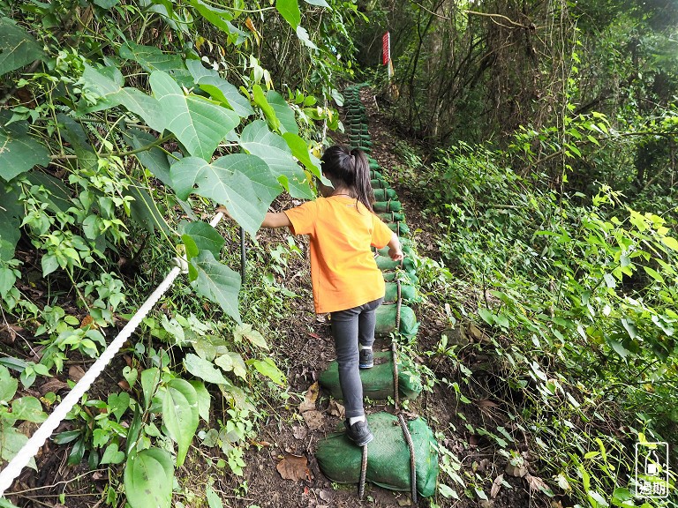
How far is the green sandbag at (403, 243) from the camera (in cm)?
367.6
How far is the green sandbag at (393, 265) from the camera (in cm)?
344.3
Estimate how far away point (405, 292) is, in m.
3.002
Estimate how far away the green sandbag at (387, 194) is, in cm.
473.0
